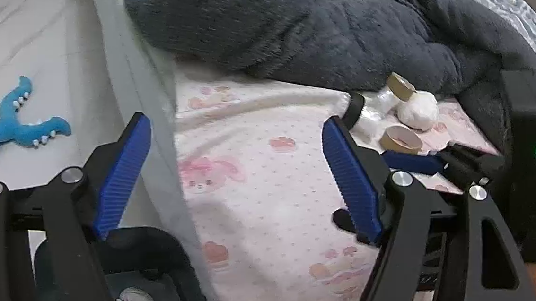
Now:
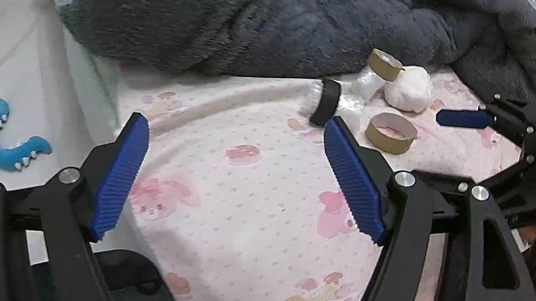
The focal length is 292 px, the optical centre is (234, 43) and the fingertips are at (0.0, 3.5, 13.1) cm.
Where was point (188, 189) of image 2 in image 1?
[237, 168]
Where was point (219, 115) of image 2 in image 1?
[263, 111]
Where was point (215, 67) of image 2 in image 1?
[264, 71]
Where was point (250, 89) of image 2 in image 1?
[291, 92]
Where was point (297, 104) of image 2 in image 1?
[326, 110]
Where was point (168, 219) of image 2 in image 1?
[216, 193]
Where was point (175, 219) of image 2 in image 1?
[223, 192]
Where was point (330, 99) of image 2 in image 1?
[355, 109]
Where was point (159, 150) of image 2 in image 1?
[212, 134]
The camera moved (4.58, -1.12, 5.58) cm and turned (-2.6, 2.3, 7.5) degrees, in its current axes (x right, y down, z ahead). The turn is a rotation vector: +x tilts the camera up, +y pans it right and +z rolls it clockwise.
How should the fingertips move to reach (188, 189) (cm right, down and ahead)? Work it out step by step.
Match in image 1: (237, 168)
Lens distortion: too large to triangulate
Estimated depth ≈ 22.1 cm
Right of the camera ≈ -3.8 cm
Down from the camera ≈ 12.3 cm
From the fingertips = (right, down, depth) − fingertips = (-3.8, 12.3, 22.1) − (0.0, 3.5, 13.1) = (-3.8, 8.8, 9.0) cm
If I closed now, would that point be between the fingertips? no
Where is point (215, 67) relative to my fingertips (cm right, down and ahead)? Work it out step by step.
Match in image 1: (264, 71)
Lens distortion: small
Corrected for the turn = (264, 71) rotated by (2.6, -2.3, -7.5) degrees = (255, 54)
Shift in x = 255 − 215 = 40 px
Pixels from centre = 255 − 234 = 21 px
Depth = (focal length × move right − pixels from centre × move ahead) / shift = (292 × 4.58 − 21 × 5.58) / 40 = (1337.36 − 117.18) / 40 = 1220.18 / 40 = 30.5 cm
Right of the camera = (x − centre x) × depth / focal length = (215 − 234) × 30.5 / 292 = -2.0 cm
Down from the camera = (y − centre y) × depth / focal length = (67 − 43) × 30.5 / 292 = 2.5 cm
From the fingertips = (right, down, depth) − fingertips = (-2.0, 2.5, 30.5) − (0.0, 3.5, 13.1) = (-2.0, -1.0, 17.4) cm
If I closed now, would that point be between the fingertips? no
